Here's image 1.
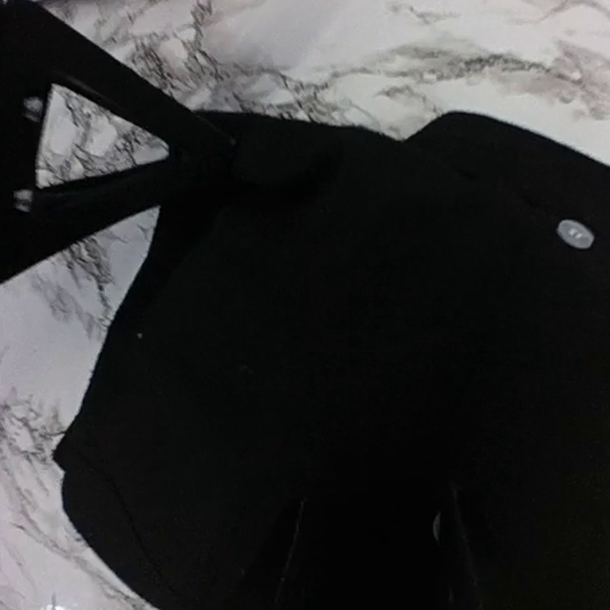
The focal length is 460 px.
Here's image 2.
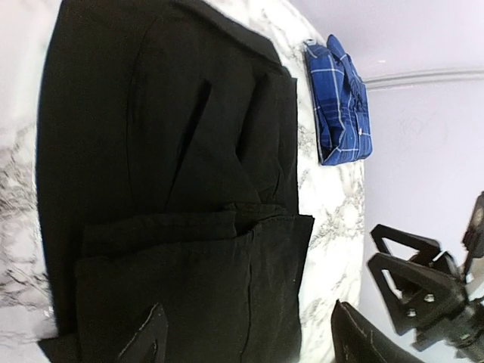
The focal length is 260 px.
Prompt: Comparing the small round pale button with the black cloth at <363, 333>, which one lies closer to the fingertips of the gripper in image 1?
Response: The black cloth.

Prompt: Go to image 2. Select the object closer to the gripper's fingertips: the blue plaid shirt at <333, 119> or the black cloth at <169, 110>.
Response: The black cloth.

